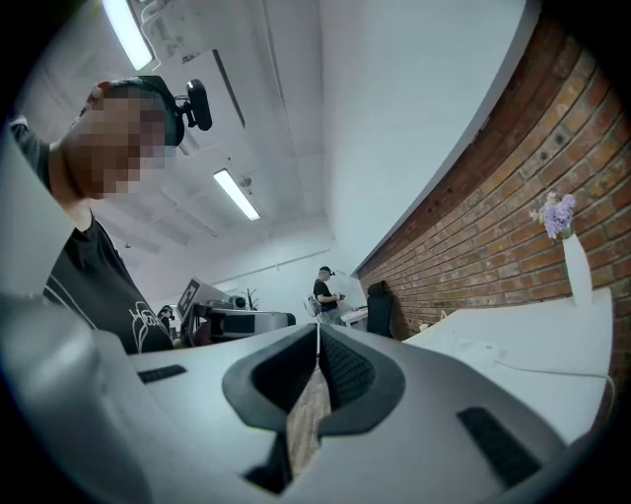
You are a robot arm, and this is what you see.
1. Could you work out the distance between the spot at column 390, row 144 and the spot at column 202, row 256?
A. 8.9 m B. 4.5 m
B
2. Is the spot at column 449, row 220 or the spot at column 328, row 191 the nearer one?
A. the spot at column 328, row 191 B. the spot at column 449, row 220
B
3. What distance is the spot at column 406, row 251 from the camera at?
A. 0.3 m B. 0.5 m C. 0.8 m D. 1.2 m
D
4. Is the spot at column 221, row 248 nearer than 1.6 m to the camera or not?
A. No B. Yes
A
